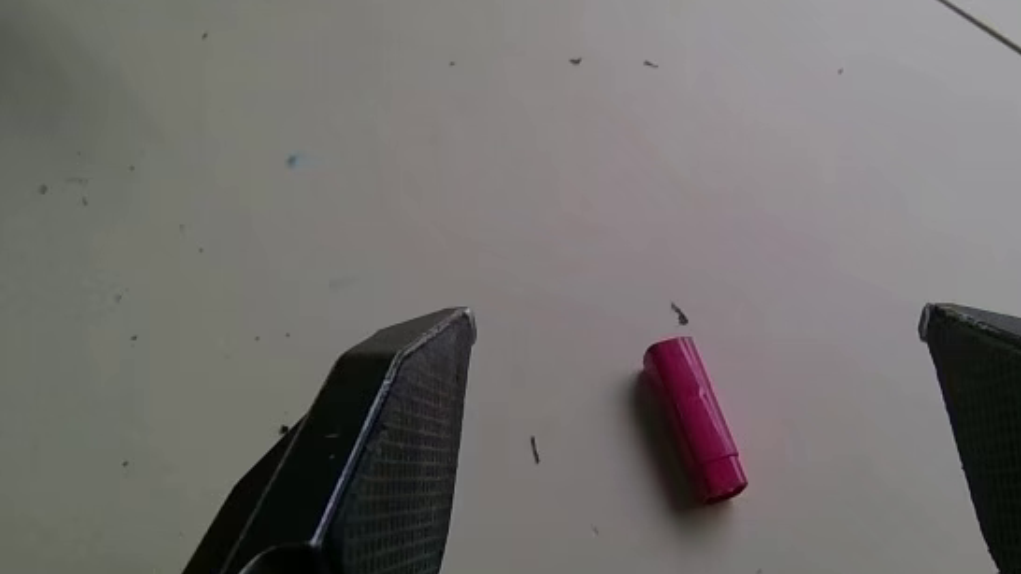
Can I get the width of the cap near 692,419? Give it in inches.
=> 0.4
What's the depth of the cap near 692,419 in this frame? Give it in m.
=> 0.145
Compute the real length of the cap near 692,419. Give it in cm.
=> 3.3
